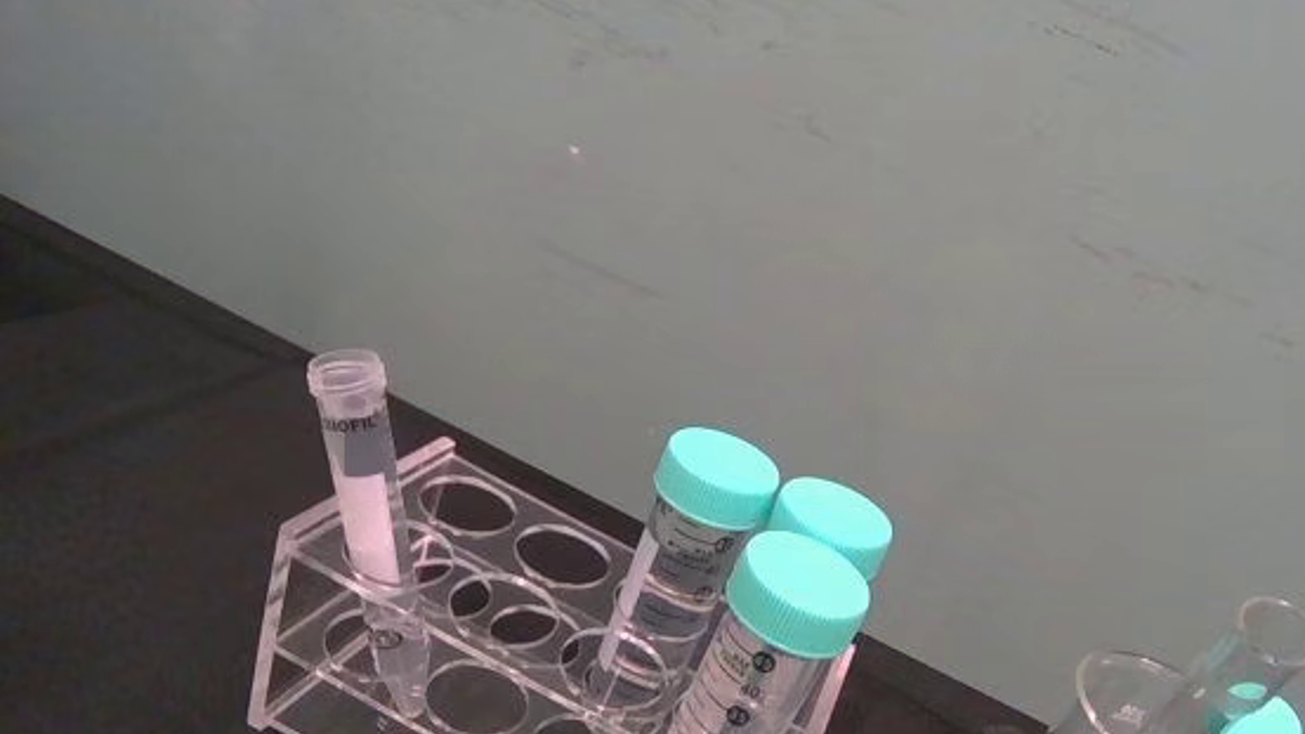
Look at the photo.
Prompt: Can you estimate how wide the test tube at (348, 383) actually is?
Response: Around 0.016 m.

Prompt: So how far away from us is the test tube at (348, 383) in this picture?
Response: Around 0.233 m.

